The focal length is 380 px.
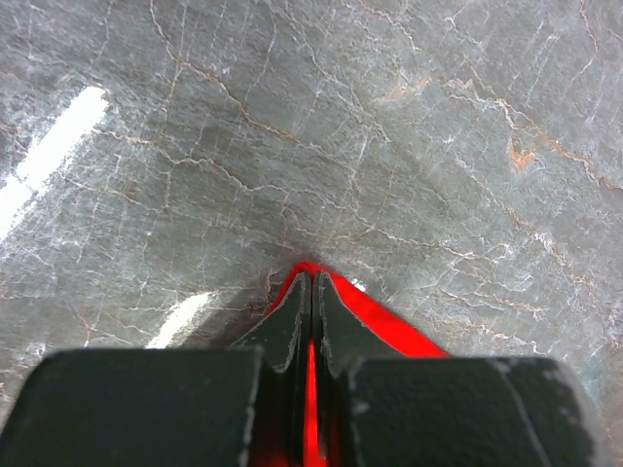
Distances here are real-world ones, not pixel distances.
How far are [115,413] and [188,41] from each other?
120 mm

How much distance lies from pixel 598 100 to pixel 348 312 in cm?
18.9

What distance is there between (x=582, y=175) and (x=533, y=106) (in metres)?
0.061

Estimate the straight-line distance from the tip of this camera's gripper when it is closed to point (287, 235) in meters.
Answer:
0.022

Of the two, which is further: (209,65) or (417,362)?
(209,65)

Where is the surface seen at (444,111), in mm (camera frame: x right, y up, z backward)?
(55, 53, -164)

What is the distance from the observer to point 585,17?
0.175 meters

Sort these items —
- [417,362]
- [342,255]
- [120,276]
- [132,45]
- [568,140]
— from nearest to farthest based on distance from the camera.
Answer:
[417,362] < [132,45] < [120,276] < [342,255] < [568,140]

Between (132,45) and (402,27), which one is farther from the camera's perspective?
(402,27)

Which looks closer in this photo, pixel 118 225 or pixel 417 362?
pixel 417 362

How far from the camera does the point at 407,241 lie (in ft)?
0.590

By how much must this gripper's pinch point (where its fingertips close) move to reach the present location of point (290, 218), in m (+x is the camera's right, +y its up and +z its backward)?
(-0.009, 0.025, -0.004)

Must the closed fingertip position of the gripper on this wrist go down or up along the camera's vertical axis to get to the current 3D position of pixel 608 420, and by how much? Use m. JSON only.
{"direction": "down", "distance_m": 0.144}

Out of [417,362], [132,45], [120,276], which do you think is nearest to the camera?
[417,362]

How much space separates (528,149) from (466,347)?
116 mm

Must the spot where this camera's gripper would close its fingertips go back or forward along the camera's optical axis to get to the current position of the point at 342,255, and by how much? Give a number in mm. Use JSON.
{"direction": "forward", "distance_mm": 19}

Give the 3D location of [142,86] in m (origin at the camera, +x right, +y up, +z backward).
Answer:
(-0.055, 0.047, -0.120)

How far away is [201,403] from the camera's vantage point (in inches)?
1.22

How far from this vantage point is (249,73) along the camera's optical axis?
13.0 cm

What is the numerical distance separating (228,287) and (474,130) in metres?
0.129

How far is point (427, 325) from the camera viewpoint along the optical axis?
0.204 metres

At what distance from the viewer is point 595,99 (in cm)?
19.5

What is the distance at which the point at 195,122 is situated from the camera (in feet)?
0.422

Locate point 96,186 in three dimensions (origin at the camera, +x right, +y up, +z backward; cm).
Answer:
(-7.2, 1.6, -12.4)

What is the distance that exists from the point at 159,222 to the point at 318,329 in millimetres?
76

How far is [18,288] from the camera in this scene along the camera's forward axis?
12.6 centimetres

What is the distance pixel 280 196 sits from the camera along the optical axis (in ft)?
0.488
